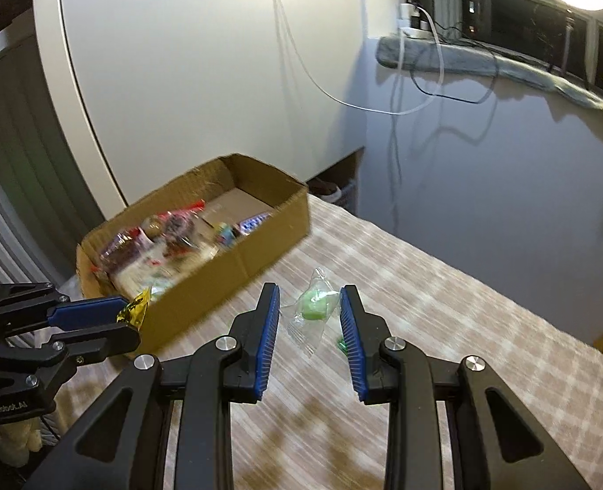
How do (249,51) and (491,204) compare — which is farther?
(491,204)

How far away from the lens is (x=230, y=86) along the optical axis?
0.386 meters

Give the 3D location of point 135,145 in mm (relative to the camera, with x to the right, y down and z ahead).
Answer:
(-245, -140, 324)

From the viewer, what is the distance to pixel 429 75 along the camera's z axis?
1.567ft

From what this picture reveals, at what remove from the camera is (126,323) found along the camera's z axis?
12.1 cm

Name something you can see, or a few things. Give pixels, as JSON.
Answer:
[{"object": "clear-wrapped green candy", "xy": [314, 311]}]

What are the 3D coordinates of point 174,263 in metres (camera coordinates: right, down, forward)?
(-0.124, 0.020, 0.245)

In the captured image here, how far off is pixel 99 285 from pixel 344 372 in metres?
0.288

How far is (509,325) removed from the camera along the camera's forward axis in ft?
0.660

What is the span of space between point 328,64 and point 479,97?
1.130 feet

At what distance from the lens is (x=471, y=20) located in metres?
0.734

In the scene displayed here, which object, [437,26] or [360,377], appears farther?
[437,26]

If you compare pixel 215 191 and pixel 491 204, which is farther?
pixel 491 204

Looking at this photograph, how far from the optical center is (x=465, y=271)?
0.715m

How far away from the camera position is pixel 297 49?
16.85 inches

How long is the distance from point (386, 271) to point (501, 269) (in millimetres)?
581

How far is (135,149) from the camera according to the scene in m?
0.327

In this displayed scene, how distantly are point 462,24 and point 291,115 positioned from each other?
44.04 inches
